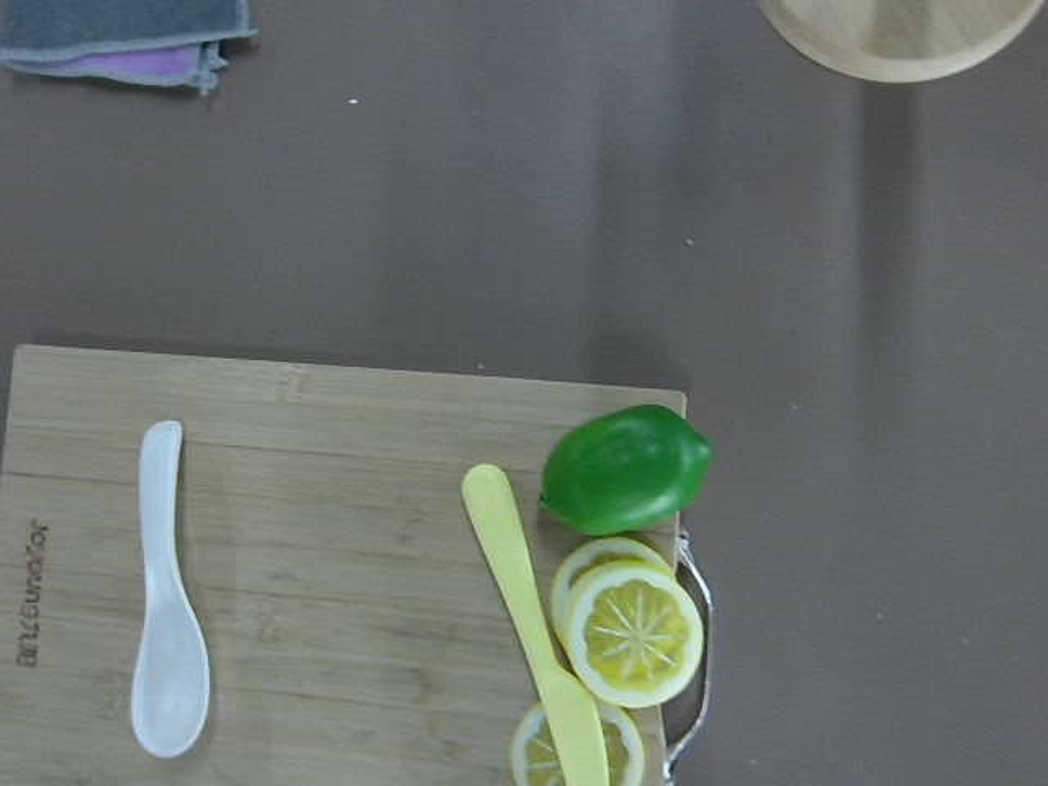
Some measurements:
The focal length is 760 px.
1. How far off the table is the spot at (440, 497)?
1.6 cm
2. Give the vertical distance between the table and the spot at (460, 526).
1.6 cm
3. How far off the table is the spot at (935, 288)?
0.0 cm
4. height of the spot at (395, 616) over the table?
1.5 cm
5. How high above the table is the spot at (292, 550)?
1.6 cm
